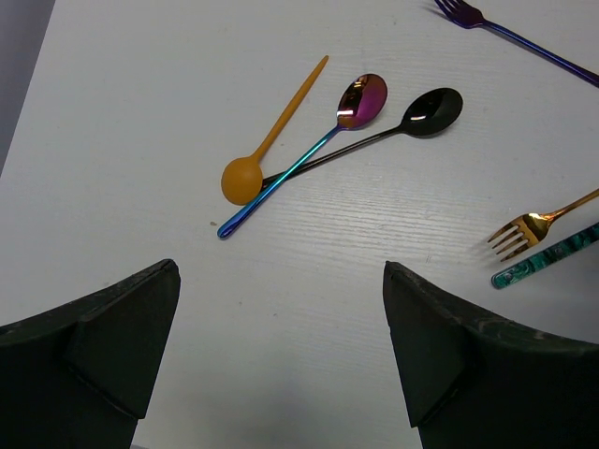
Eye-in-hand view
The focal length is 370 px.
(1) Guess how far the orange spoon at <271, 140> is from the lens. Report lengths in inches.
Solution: 14.1 inches.
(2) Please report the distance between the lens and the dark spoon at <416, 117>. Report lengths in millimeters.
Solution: 329 millimeters.
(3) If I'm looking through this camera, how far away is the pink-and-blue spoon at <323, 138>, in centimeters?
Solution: 35.0 centimeters.
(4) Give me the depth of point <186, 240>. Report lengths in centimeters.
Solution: 35.4 centimeters.
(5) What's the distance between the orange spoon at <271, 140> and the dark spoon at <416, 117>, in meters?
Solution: 0.136 meters.
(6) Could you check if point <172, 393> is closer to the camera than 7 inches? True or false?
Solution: False.
